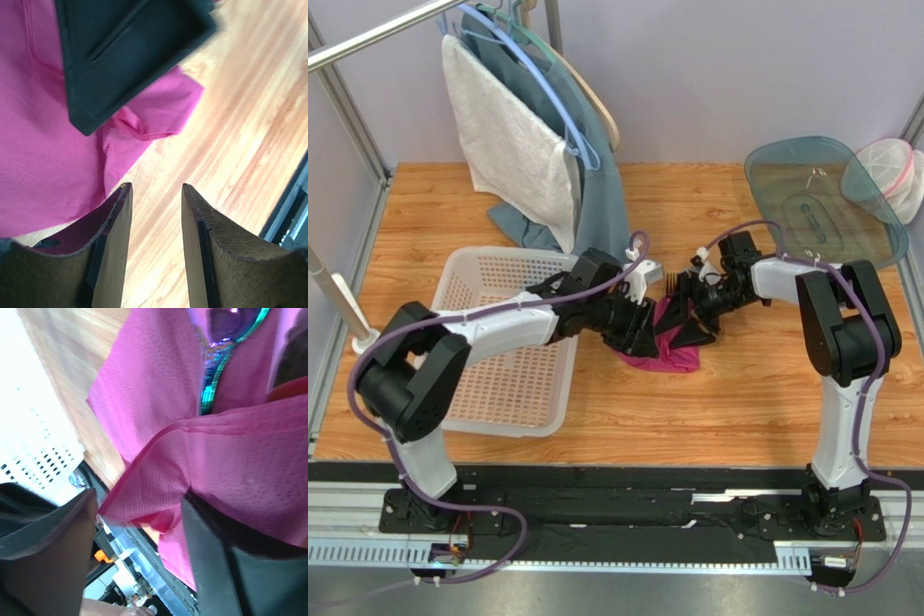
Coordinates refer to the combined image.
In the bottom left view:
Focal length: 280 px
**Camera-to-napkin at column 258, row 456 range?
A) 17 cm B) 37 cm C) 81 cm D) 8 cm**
D)

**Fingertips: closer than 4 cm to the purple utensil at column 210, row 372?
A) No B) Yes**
A)

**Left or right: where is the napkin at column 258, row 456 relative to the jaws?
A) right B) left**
A)

